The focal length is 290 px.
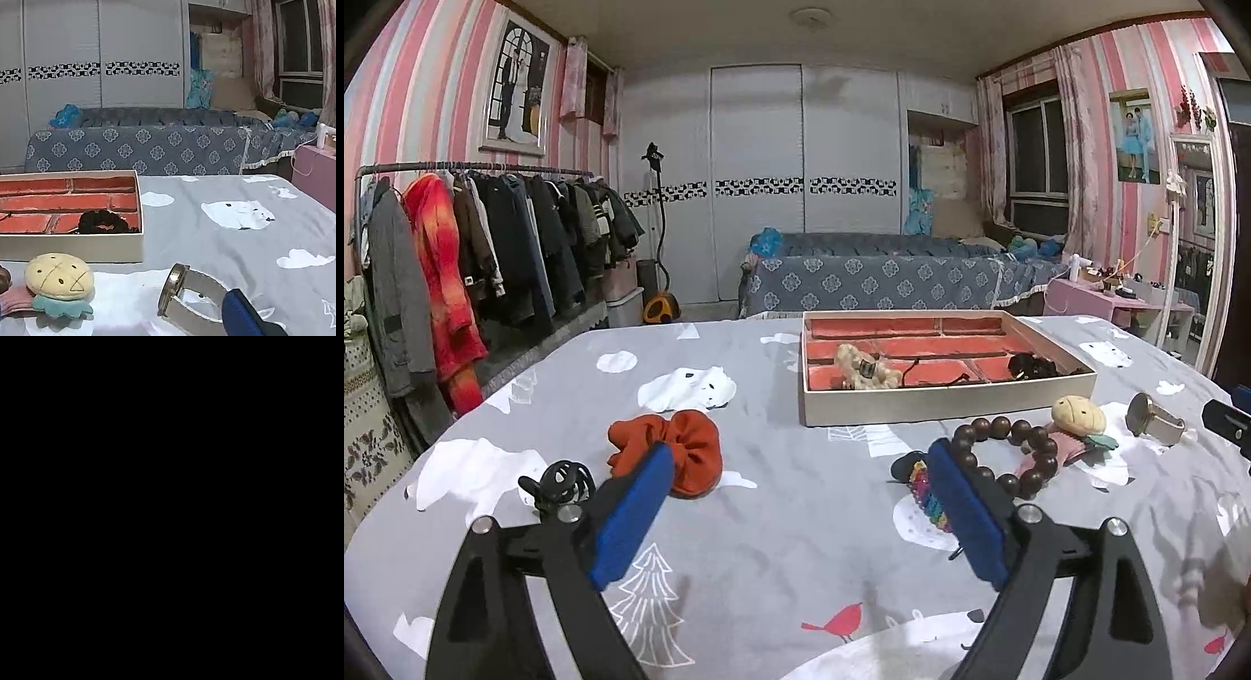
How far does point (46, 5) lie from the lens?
117.21 inches

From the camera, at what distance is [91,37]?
3.236 meters

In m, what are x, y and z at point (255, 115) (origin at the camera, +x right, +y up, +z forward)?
(1.033, 0.625, 3.269)

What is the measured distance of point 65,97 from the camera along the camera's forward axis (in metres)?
3.355

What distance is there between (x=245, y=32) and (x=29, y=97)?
300.0cm

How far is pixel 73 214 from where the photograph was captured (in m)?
0.409

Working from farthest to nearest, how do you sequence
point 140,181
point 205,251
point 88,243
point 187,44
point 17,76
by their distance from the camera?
point 187,44 > point 17,76 > point 140,181 > point 205,251 > point 88,243

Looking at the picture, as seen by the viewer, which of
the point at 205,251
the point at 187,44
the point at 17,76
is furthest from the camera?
the point at 187,44

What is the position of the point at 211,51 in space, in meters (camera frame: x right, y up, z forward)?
(0.631, 1.567, 3.672)

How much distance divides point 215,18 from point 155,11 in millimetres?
892

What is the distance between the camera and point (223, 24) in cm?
371.7

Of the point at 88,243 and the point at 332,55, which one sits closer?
the point at 88,243

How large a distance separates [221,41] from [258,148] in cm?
246.8

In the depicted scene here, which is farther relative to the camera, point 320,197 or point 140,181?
point 320,197

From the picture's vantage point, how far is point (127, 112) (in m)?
3.326

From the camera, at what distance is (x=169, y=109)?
3.526m

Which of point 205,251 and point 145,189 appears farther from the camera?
point 145,189

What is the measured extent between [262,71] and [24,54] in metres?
2.886

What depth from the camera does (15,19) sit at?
292.2 centimetres

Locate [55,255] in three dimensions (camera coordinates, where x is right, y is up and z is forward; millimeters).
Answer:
(-99, -77, 234)

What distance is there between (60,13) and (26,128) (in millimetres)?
1545

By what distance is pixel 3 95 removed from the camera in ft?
10.298

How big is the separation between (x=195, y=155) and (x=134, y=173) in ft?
3.960
